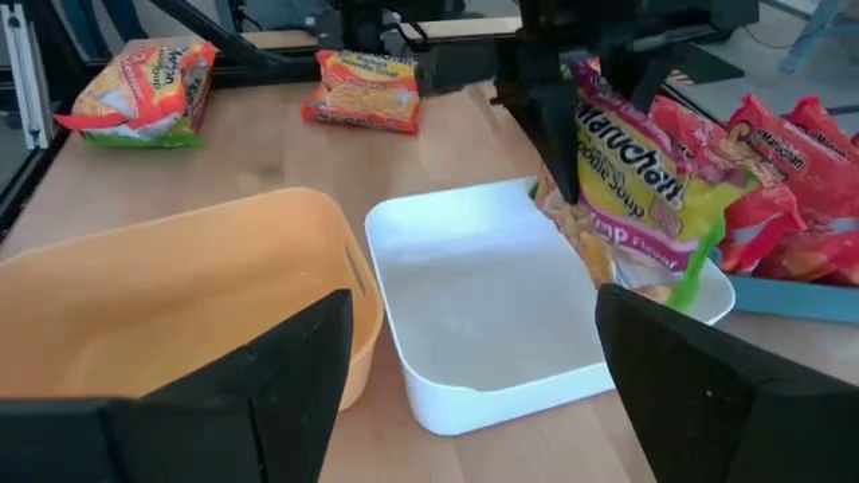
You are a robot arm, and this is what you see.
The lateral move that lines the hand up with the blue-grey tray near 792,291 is 24.3 cm to the right.
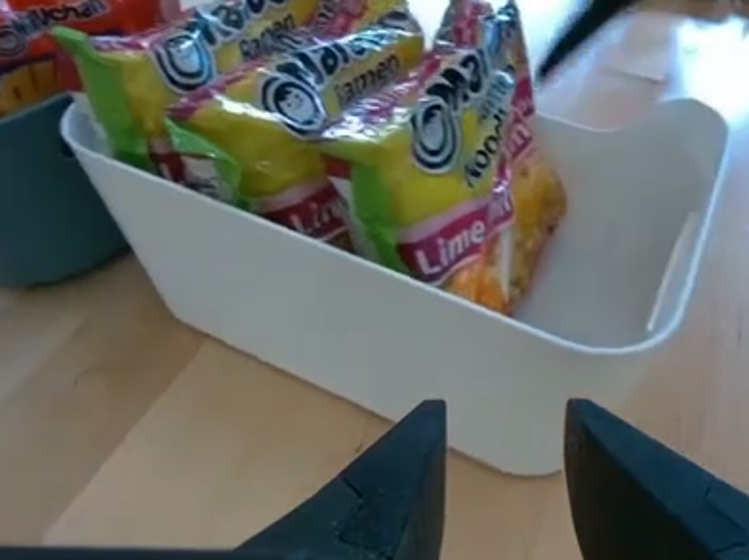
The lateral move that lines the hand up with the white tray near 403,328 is 2.2 cm to the left.
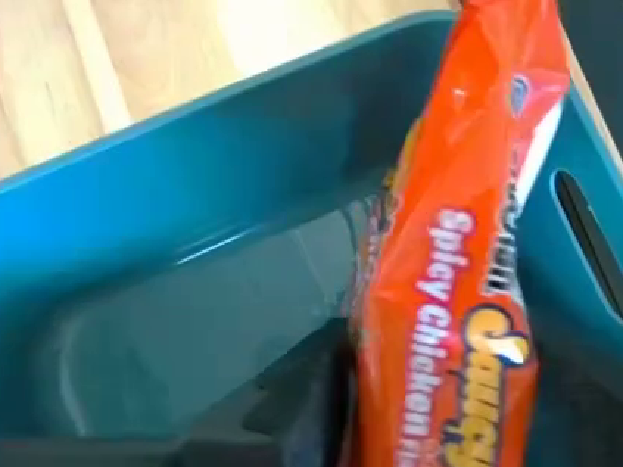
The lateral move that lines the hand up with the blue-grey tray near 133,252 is 9.6 cm to the left.
